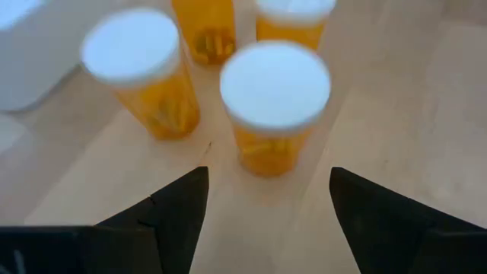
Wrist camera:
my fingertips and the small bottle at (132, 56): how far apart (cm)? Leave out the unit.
8.5

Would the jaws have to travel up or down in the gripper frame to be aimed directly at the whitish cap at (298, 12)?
up

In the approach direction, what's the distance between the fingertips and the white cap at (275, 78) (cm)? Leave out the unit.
1.1

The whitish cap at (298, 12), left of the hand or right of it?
right

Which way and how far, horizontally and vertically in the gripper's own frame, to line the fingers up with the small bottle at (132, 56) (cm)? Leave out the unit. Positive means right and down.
-6.3, -5.3

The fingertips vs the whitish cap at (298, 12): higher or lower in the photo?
Lower.

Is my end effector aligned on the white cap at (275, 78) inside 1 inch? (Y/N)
N.

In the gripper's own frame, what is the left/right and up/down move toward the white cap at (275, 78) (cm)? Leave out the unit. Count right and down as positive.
0.2, -4.4

